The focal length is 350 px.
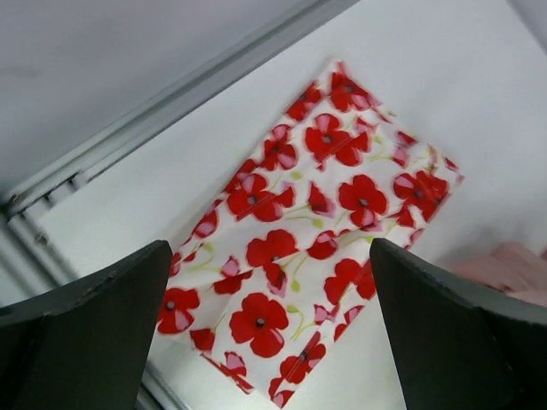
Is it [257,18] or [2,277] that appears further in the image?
[257,18]

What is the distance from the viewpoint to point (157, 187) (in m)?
0.379

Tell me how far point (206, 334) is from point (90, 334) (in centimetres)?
30.5

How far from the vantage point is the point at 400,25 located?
0.465 m

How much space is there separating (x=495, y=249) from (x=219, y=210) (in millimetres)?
367

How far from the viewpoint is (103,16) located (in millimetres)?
260

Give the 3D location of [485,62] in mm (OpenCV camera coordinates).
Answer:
(301, -202, 487)

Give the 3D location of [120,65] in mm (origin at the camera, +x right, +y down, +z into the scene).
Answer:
(-143, -131, 322)

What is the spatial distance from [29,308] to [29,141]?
0.304m

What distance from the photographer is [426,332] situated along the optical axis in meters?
0.096

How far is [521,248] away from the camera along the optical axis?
41.5cm

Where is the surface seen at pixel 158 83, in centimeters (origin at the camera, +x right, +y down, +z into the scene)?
(-13.2, -13.9, 39.5)

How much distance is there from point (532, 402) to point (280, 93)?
397mm

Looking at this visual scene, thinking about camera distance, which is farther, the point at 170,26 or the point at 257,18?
the point at 257,18

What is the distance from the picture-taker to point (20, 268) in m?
0.338

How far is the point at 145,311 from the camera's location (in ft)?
0.392

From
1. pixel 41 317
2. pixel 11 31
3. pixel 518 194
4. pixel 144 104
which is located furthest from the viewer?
pixel 518 194

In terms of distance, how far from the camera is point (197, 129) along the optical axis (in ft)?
1.292

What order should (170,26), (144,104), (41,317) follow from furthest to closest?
(144,104), (170,26), (41,317)

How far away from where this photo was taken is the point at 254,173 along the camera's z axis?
395 millimetres

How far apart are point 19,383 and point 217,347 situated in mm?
330

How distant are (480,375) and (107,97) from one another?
0.375 meters

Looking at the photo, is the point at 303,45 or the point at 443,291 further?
the point at 303,45
